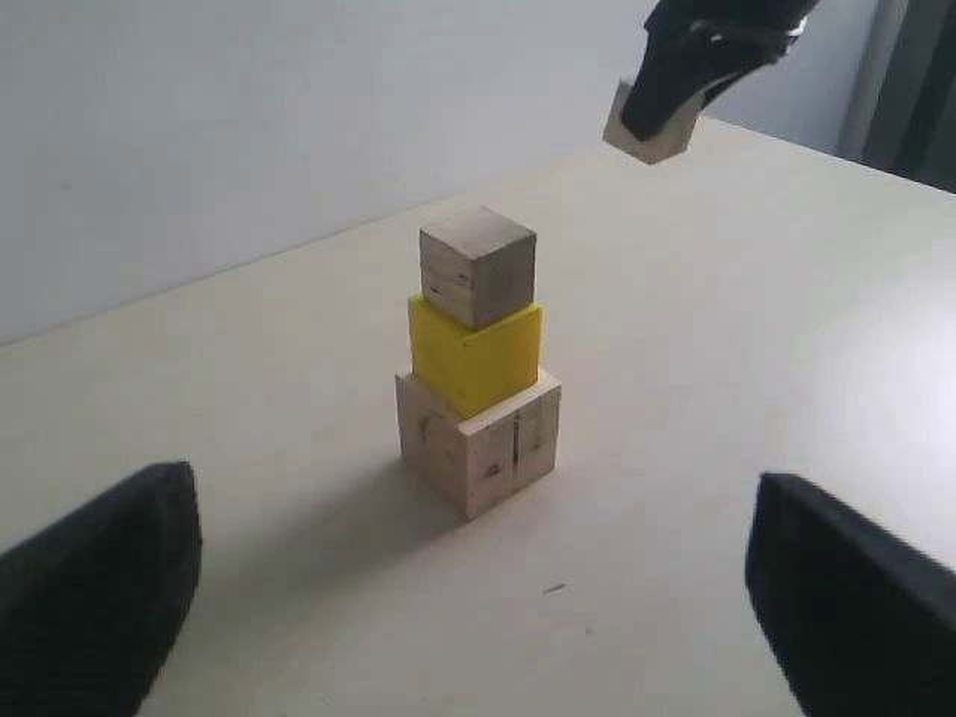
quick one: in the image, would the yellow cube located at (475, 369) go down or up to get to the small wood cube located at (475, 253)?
Up
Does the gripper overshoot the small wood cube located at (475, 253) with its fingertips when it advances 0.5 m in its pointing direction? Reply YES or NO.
YES
